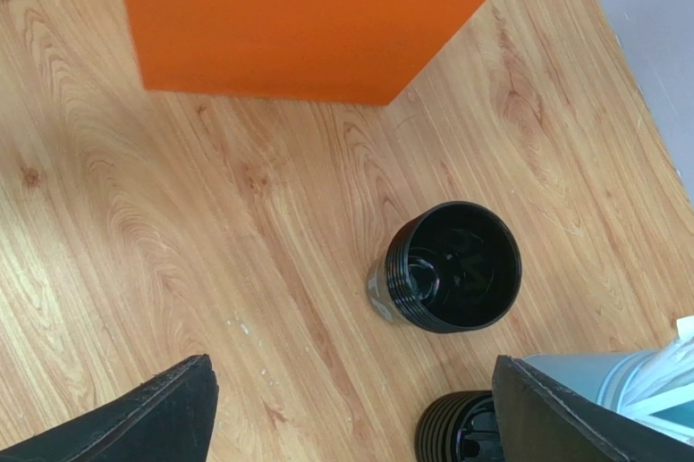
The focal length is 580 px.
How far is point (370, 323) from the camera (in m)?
0.504
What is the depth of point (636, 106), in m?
0.617
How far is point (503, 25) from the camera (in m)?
0.578
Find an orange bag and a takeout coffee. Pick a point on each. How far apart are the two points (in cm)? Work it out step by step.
Orange bag: at (303, 38), depth: about 40.9 cm
Takeout coffee: at (451, 266), depth: about 47.0 cm
Gap across the image: about 19.6 cm
Depth gap = 47.0 - 40.9 = 6.1 cm
Straight-line distance = sqrt(gap across the image^2 + depth gap^2) = sqrt(19.6^2 + 6.1^2) = 20.5 cm
